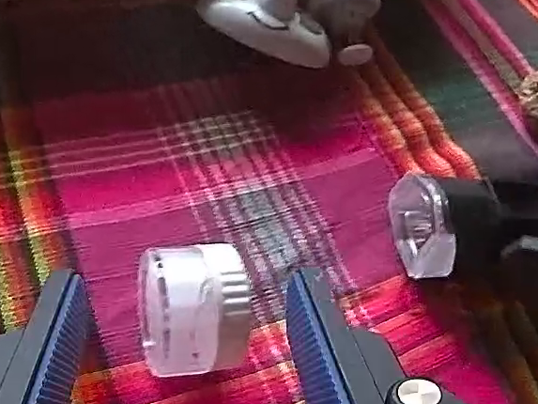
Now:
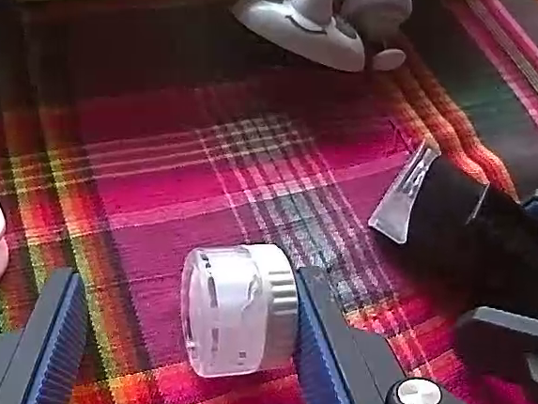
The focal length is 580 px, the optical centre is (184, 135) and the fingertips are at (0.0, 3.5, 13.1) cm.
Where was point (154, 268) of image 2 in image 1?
[112, 267]
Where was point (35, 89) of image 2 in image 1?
out of view
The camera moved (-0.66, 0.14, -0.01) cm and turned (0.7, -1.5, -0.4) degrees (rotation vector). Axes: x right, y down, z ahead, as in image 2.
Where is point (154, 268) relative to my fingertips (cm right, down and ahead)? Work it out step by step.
Same point in image 1: (112, 267)
Lens distortion: small
Without the rotation = (112, 267) rotated by (-0.7, 1.5, 0.4) degrees = (126, 274)
Parallax in x = 126 − 154 = -28 px
Pixels from centre = 126 − 184 = -58 px
Depth = (focal length × move right − pixels from centre × move ahead) ÷ parallax = (580 × (-0.66) − (-58) × (-0.01)) ÷ (-28) = (-382.8 − 0.58) ÷ (-28) = -383.38 ÷ (-28) = 13.7 cm
Right of the camera = (x − centre x) × depth ÷ focal length = (154 − 184) × 13.7 ÷ 580 = -0.7 cm
Down from the camera = (y − centre y) × depth ÷ focal length = (268 − 135) × 13.7 ÷ 580 = 3.1 cm
Offset = (right, down, depth) − fingertips = (-0.7, 3.1, 13.7) − (0.0, 3.5, 13.1) = (-0.7, -0.4, 0.6) cm
Between the fingers? maybe
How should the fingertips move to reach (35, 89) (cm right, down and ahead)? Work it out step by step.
Same point in image 1: out of view, so can't triangulate
Depth by eye ≈ 16.4 cm
Right of the camera = (x − centre x) × depth ÷ focal length = (35 − 184) × 16.4 ÷ 580 = -4.2 cm
Down from the camera = (y − centre y) × depth ÷ focal length = (89 − 135) × 16.4 ÷ 580 = -1.3 cm
Offset = (right, down, depth) − fingertips = (-4.2, -1.3, 16.4) − (0.0, 3.5, 13.1) = (-4.2, -4.8, 3.3) cm
Between the fingers? no
